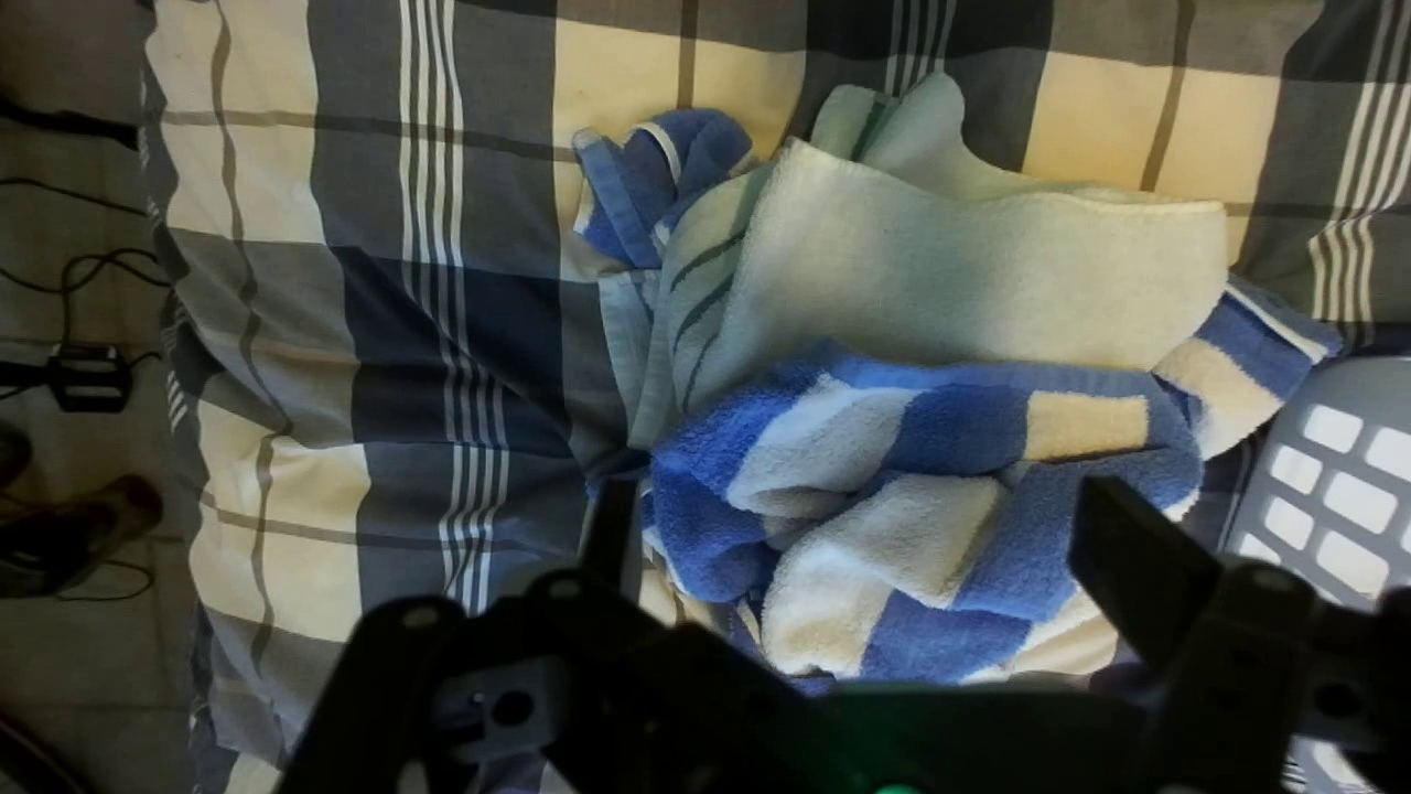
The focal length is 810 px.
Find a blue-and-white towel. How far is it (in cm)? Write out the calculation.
Location: (684, 152)
Endpoints: (584, 237), (699, 109)
Size in the image = sqrt((699 - 584)^2 + (237 - 109)^2) = 172 px
Physical size: about 10.4 cm
Distance = focal length * physical size / size in the image = 810 * 10.4 / 172 = 49.0 cm
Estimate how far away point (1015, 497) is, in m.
0.400
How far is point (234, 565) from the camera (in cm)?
58.0
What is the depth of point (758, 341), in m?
0.403
